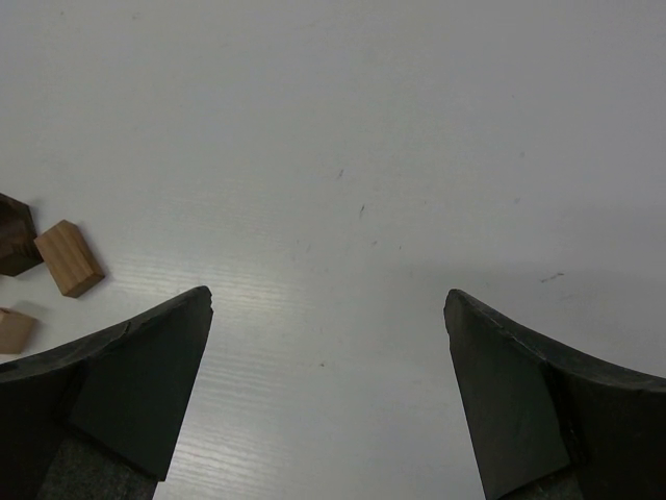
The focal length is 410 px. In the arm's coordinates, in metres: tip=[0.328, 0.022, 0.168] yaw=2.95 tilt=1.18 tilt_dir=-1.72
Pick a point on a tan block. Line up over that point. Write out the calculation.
Tan block: at (69, 258)
Going straight down, the gripper lands at: (359, 336)
Offset right in the image ~ -0.230 m
Offset up in the image ~ 0.059 m
Image right, in the arm's axes = (cos(yaw), sin(yaw)) = (cos(2.95), sin(2.95)) = (-0.982, 0.190)
Image up, in the arm's axes = (-sin(yaw), cos(yaw)) = (-0.190, -0.982)
Move = offset right * image right + offset up * image up = -0.230 * (-0.982, 0.190) + 0.059 * (-0.190, -0.982) = (0.215, -0.102) m
Goal = tip + move = (0.328, 0.022) + (0.215, -0.102) = (0.543, -0.080) m
Length of the move = sqrt(0.215**2 + (-0.102)**2) = 0.238 m
Lined up to begin with (within 0.02 m)? 0.238 >= 0.02, so no
